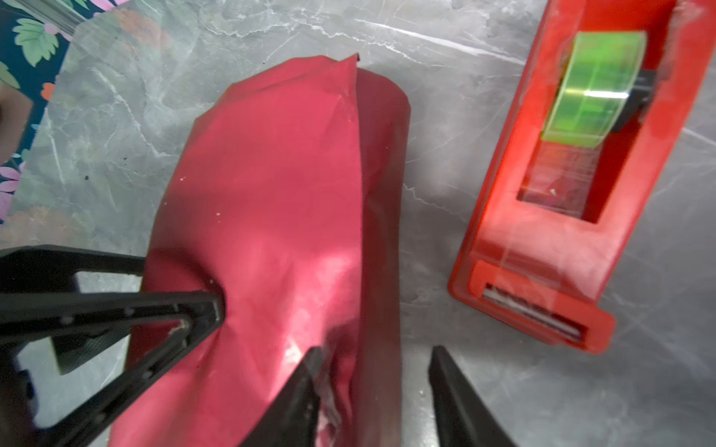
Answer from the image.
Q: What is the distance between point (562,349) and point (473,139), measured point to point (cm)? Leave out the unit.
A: 12.7
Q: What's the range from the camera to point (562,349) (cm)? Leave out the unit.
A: 13.2
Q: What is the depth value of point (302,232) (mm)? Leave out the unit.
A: 106
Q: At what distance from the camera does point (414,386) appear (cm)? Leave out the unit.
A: 15.0
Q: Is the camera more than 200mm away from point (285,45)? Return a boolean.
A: True
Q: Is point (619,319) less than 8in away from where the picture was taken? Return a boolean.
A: True
